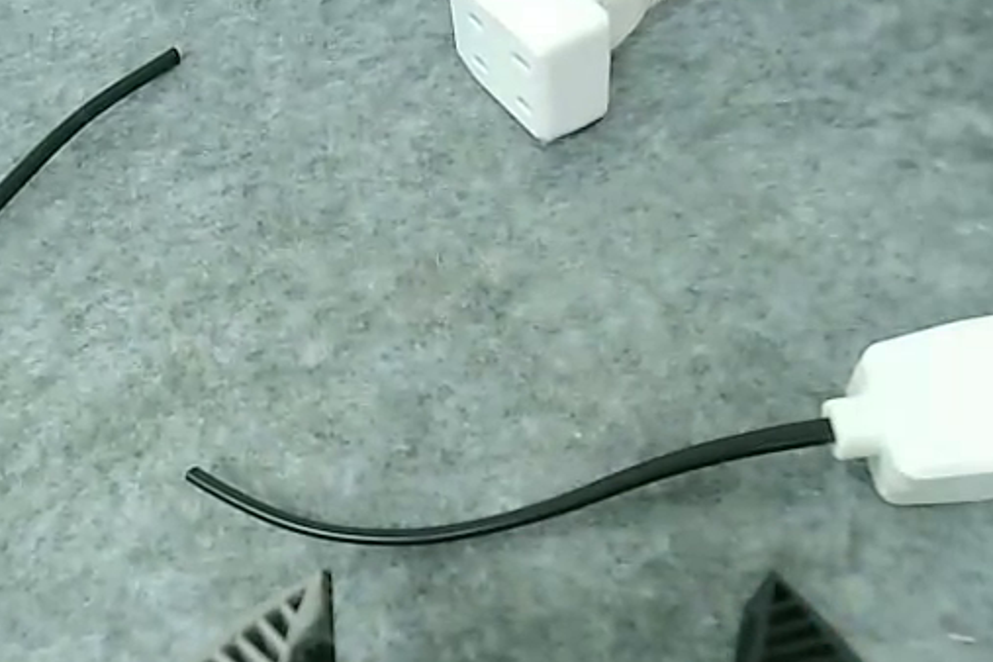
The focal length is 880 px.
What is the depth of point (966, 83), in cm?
20.6
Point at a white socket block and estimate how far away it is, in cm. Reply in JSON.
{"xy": [539, 51], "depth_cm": 20.1}
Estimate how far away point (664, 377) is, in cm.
18.5
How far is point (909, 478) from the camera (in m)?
0.154
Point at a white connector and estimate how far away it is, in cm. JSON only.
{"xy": [960, 422], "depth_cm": 15.4}
